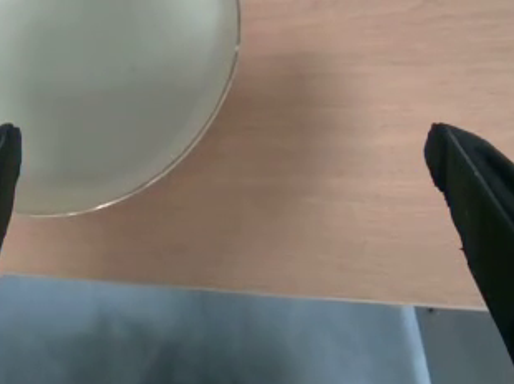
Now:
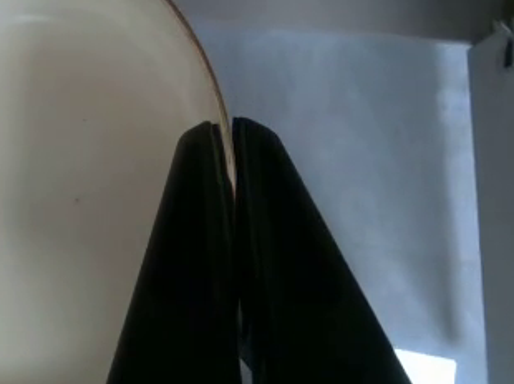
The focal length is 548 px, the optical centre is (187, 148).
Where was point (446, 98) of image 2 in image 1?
[406, 319]
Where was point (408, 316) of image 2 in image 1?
out of view
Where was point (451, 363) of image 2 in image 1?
out of view
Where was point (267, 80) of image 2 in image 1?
[270, 308]
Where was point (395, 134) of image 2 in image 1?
[372, 349]
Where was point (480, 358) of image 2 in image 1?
out of view
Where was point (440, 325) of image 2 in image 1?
out of view
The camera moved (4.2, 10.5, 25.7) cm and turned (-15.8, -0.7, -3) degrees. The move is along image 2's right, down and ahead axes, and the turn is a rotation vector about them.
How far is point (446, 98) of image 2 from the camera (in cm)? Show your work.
In image 1: (406, 319)
Lens distortion: small
Corrected for the turn = (406, 319) rotated by (15.8, 0.7, 3) degrees = (398, 174)
Shift in y = 174 − 98 = 76 px
Pixels from centre = 174 − 148 = 26 px
Depth = (focal length × move down − pixels from centre × move ahead) ÷ shift = (548 × 10.5 − 26 × 25.7) ÷ 76 = (5754 − 668.2) ÷ 76 = 5085.8 ÷ 76 = 66.9 cm
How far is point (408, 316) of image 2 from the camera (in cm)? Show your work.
In image 1: out of view, so can't triangulate
Depth ≈ 66.9 cm
